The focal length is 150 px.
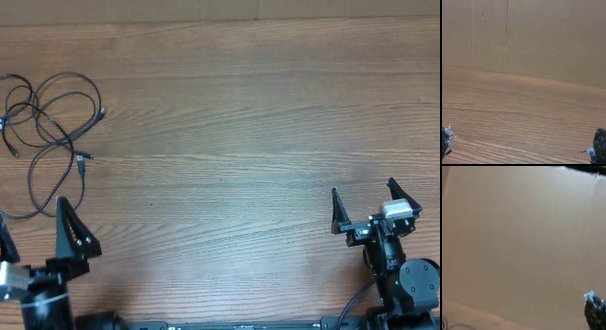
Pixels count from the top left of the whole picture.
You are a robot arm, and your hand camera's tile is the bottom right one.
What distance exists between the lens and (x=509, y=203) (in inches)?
26.98

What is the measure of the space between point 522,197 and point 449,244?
0.43 metres

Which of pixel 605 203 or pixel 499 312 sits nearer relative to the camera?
pixel 605 203

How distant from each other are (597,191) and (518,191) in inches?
13.63

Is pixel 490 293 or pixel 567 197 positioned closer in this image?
pixel 567 197

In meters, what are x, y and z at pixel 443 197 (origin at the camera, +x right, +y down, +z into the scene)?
(-0.392, -0.245, 0.696)

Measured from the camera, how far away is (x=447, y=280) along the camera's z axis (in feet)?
2.40

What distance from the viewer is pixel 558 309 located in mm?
721

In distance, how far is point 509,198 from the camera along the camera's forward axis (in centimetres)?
68.3

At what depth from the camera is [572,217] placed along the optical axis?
680 millimetres

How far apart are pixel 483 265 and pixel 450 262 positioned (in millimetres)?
171

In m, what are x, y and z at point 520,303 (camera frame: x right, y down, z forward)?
(-0.018, 0.275, 0.726)

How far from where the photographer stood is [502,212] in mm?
691

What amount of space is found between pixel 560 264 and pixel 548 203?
28.7cm

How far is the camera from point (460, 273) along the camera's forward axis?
72.6 cm

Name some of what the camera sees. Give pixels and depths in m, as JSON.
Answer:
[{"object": "brown cardboard wall", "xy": [528, 234], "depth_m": 0.697}]

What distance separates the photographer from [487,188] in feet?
2.24
